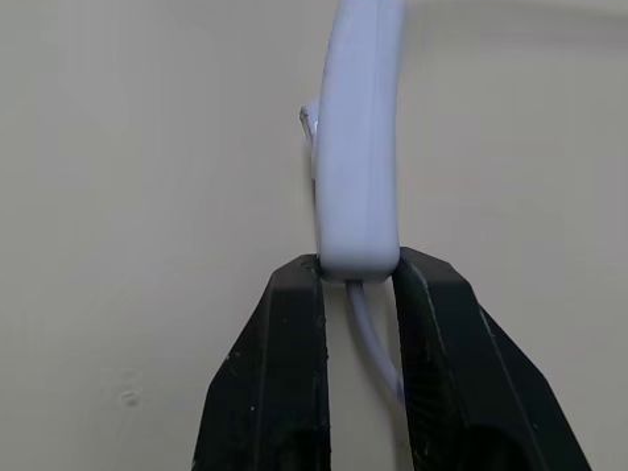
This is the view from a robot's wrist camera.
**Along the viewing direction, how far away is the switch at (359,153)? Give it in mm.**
93 mm

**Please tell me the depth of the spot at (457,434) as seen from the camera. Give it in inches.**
2.5 in

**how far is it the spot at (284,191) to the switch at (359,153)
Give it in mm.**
23 mm

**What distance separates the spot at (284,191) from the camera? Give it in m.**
0.110 m

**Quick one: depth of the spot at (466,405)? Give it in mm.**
62 mm

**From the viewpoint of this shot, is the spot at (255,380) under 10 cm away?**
yes

